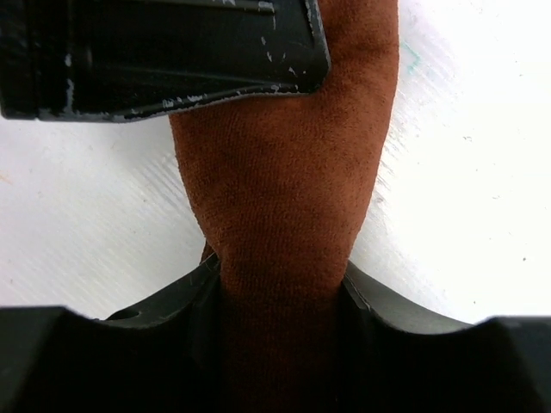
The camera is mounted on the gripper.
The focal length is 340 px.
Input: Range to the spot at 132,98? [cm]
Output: ~6.7 centimeters.
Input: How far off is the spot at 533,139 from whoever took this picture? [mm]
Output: ~149 millimeters.
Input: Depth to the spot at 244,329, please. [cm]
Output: ~10.4 centimeters.
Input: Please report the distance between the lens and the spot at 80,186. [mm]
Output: ~165 millimeters.
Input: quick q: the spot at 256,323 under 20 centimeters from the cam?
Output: Yes.
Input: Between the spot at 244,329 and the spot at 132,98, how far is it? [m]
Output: ~0.072 meters.
